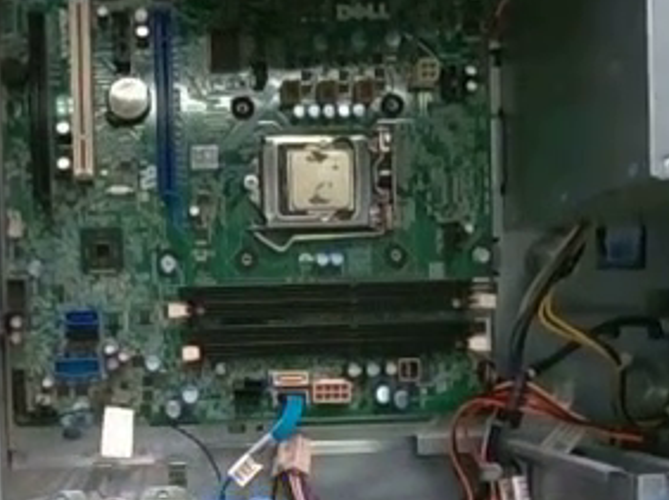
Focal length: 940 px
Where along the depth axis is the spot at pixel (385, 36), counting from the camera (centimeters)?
48.9
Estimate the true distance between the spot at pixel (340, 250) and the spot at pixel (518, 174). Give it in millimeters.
94
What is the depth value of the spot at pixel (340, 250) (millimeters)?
477
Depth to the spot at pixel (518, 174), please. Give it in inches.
19.1
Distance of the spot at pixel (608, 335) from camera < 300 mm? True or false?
false
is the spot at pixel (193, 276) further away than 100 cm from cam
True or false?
false
